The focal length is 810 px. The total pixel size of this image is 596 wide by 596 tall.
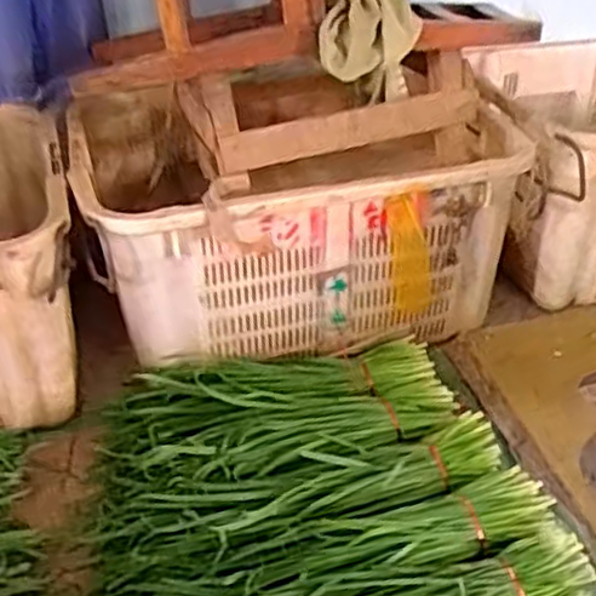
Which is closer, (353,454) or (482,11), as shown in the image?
(353,454)

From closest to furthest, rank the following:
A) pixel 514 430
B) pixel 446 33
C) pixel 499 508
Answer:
pixel 499 508 < pixel 446 33 < pixel 514 430

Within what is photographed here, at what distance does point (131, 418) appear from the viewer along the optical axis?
46.14 inches

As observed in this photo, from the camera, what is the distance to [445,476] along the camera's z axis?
3.441 feet

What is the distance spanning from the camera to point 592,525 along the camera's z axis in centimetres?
106.5

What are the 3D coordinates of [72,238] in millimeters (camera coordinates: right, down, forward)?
(-297, -79, 1092)

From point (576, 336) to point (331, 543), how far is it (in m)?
0.67

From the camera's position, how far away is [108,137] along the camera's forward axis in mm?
1380

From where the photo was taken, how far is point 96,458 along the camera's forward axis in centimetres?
113.7

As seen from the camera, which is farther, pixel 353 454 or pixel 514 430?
pixel 514 430

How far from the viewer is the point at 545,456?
1.17 metres

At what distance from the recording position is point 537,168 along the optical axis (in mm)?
1203

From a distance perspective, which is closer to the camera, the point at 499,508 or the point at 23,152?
the point at 499,508

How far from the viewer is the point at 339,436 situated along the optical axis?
1.09m

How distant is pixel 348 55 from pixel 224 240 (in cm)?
29.3

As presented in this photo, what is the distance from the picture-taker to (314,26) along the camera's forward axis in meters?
1.01

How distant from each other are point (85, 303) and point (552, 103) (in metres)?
1.07

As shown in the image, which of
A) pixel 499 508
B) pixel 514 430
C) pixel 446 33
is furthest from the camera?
pixel 514 430

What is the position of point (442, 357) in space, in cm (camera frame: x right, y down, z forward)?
(23.8, 9.9, 132.5)

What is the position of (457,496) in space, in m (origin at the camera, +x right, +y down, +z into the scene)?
(0.200, 0.249, 1.008)

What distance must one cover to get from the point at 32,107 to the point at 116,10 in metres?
0.25

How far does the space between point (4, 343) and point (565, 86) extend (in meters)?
1.20

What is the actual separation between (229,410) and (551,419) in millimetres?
494
